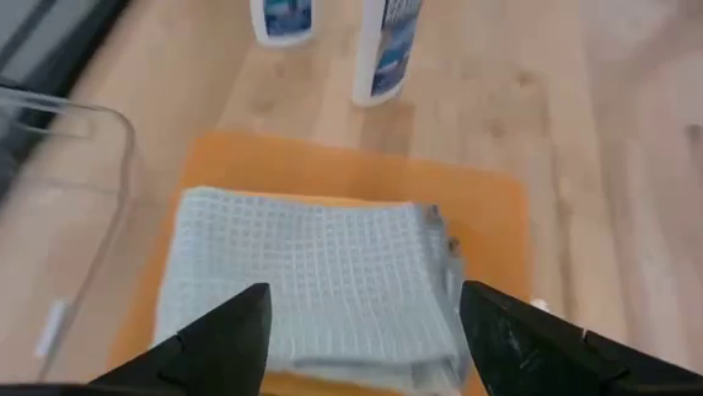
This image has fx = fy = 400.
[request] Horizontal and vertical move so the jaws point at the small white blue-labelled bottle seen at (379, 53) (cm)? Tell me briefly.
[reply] 3.4 centimetres to the right and 7.8 centimetres up, roughly.
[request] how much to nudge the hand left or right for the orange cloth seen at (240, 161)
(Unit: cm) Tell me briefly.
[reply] 7.8 centimetres to the left to line up with the orange cloth seen at (240, 161).
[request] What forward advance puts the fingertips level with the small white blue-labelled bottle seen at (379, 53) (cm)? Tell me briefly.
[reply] 27.9 centimetres.
